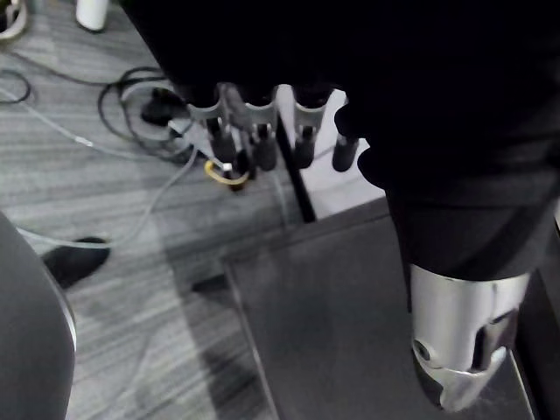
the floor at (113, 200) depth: 56 centimeters
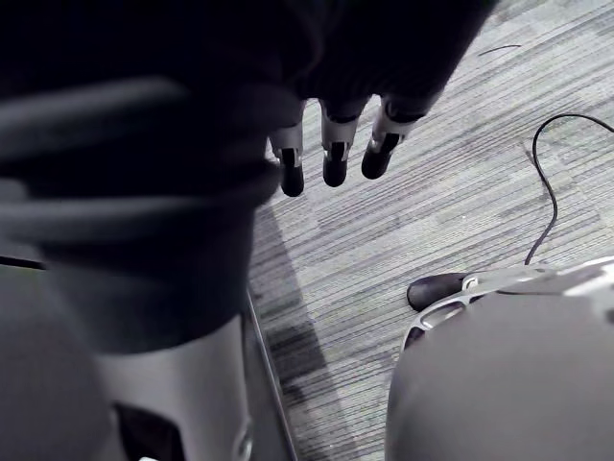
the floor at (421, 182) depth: 61 centimeters
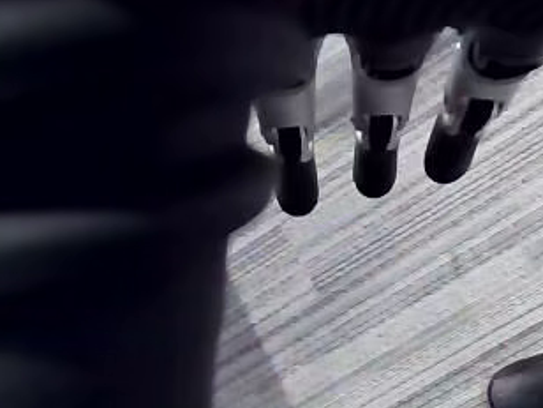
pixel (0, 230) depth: 5 centimeters
